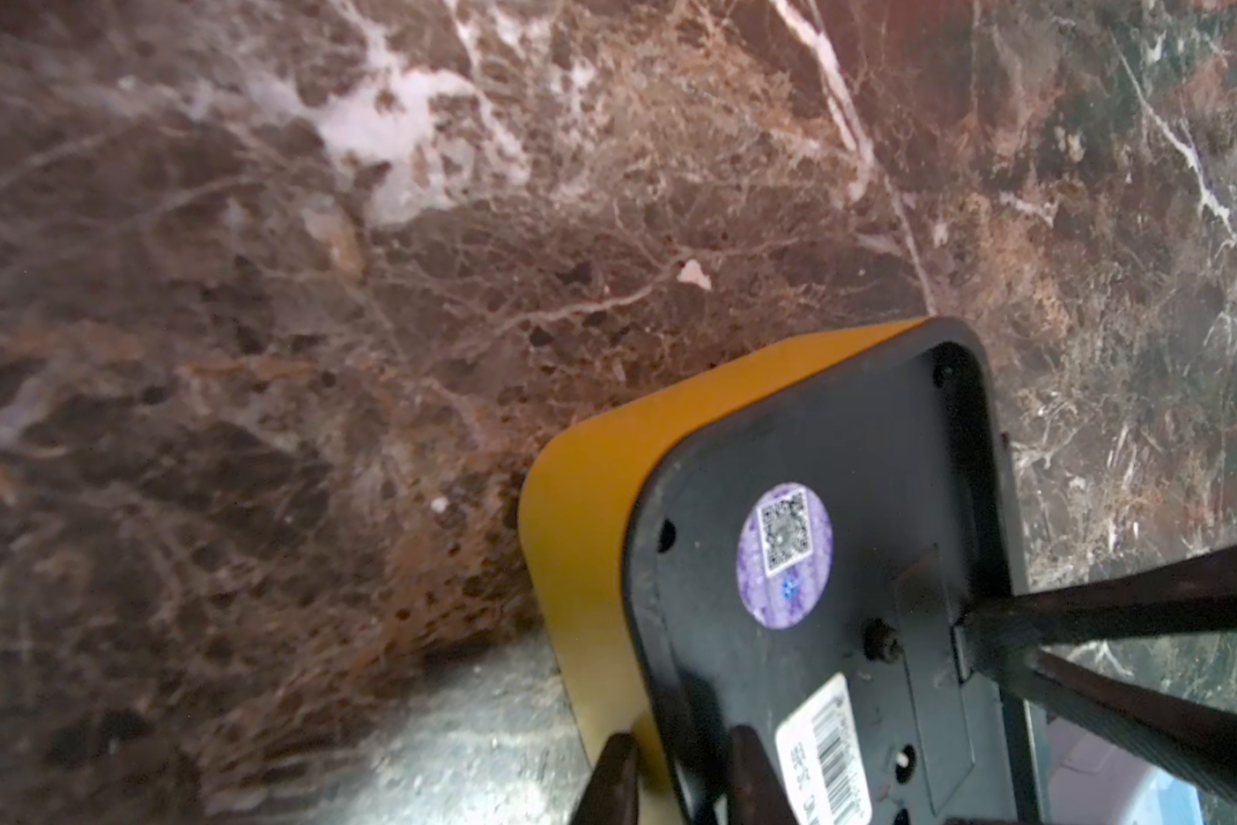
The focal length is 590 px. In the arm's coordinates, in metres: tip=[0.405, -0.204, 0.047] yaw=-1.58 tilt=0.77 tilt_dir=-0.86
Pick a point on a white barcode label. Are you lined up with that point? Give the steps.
White barcode label: at (825, 779)
Where the gripper would land if it went straight down: (678, 760)
Gap right in the image: about 0.030 m
Gap up in the image: about -0.012 m
Image right, in the arm's axes = (cos(yaw), sin(yaw)) = (cos(-1.58), sin(-1.58)) = (-0.009, -1.000)
Image up, in the arm's axes = (-sin(yaw), cos(yaw)) = (1.000, -0.009)
Move = gap right * image right + gap up * image up = 0.030 * (-0.009, -1.000) + (-0.012) * (1.000, -0.009) = (-0.012, -0.030) m
Target = tip + move = (0.405, -0.204) + (-0.012, -0.030) = (0.393, -0.234) m
Distance to move = sqrt((-0.012)^2 + (-0.030)^2) = 0.032 m
Lined up (within 0.02 m)? 0.032 >= 0.02, so no
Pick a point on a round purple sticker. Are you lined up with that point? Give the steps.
Round purple sticker: at (783, 562)
Where the gripper would land if it went straight down: (678, 760)
Gap right in the image: about 0.018 m
Gap up in the image: about 0.028 m
Image right, in the arm's axes = (cos(yaw), sin(yaw)) = (cos(-1.58), sin(-1.58)) = (-0.009, -1.000)
Image up, in the arm's axes = (-sin(yaw), cos(yaw)) = (1.000, -0.009)
Move = gap right * image right + gap up * image up = 0.018 * (-0.009, -1.000) + 0.028 * (1.000, -0.009) = (0.028, -0.018) m
Target = tip + move = (0.405, -0.204) + (0.028, -0.018) = (0.433, -0.222) m
Distance to move = sqrt(0.028^2 + (-0.018)^2) = 0.033 m
Lined up (within 0.02 m)? 0.033 >= 0.02, so no
